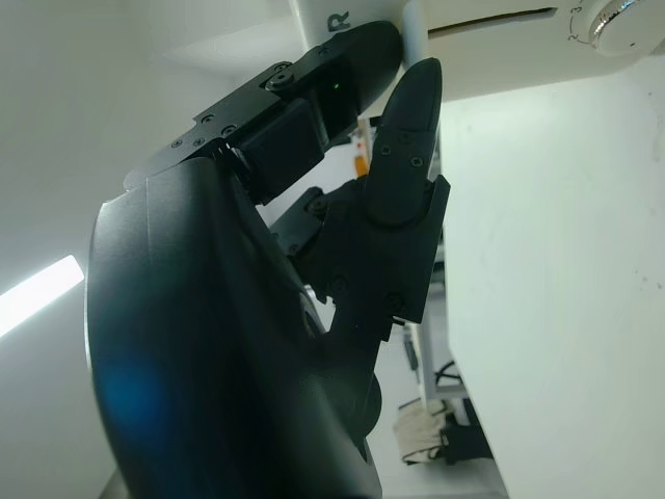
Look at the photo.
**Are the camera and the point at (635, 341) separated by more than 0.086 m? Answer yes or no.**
Yes.

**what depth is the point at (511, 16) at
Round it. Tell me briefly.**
The z-distance from the camera to the point at (511, 16) is 0.12 m.

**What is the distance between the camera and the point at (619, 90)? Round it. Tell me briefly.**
The point at (619, 90) sits 0.17 m from the camera.

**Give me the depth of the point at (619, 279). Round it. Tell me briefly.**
From the viewpoint of this photo, the point at (619, 279) is 0.20 m away.

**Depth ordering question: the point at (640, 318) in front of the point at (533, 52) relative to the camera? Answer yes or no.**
No.

